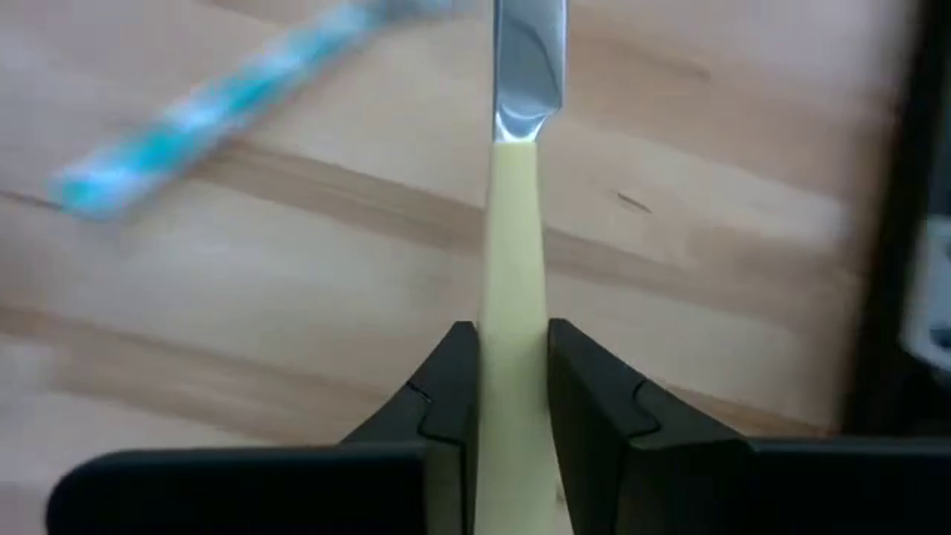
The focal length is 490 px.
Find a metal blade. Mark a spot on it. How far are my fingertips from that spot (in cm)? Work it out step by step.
Where the fingertips would meet: pixel (519, 346), depth ~ 10.9 cm
Metal blade: pixel (546, 27), depth ~ 10.6 cm
Forward = object depth - fingertip depth = 10.6 - 10.9 = -0.3 cm
Right of the fingertips ~ 0.6 cm
Down from the fingertips ~ -7.0 cm
Total distance = sqrt(forward**2 + right**2 + down**2) = sqrt((-0.3)**2 + 0.6**2 + (-7.0)**2) = 7.0 cm
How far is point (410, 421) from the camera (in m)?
0.064
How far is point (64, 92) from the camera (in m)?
0.168
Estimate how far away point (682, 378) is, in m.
0.178
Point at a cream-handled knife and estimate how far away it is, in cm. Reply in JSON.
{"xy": [516, 448], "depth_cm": 9.8}
